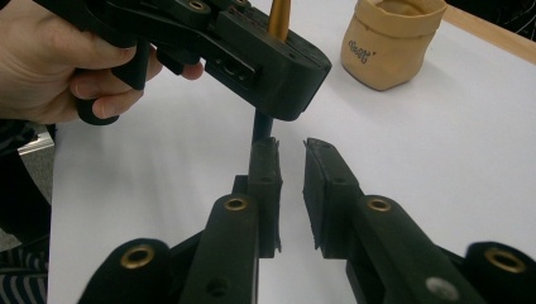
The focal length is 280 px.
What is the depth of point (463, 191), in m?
0.205
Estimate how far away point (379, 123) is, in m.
0.253
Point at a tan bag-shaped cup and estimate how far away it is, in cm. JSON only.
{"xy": [393, 27], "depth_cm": 23.2}
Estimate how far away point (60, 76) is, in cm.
14.7
